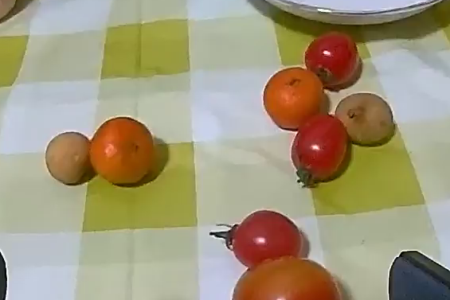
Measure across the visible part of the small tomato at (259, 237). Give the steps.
Real size ~ 3.2 cm
Edges: (227, 246), (299, 228)
Apparent size = sqrt((299 - 227)**2 + (246 - 228)**2) = 74 px
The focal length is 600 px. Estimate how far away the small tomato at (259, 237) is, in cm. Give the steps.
Depth = focal length * real size / apparent size = 600 * 3.2 / 74 = 25.9 cm
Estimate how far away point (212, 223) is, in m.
0.285
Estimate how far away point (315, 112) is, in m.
0.314
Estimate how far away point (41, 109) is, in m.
0.352
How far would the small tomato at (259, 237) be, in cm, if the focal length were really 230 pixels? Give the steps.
Depth = focal length * real size / apparent size = 230 * 3.2 / 74 = 9.9 cm
